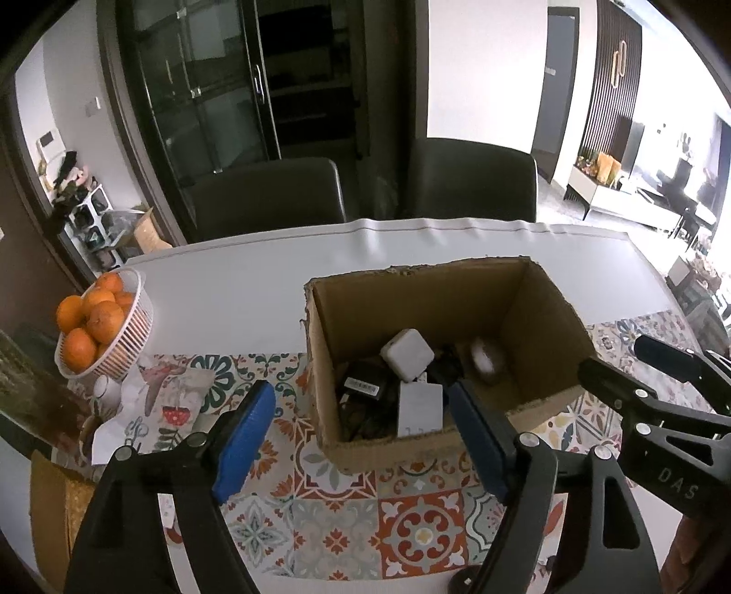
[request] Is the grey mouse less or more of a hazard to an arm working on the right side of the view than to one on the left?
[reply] more
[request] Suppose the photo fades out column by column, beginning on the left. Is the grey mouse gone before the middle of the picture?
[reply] no
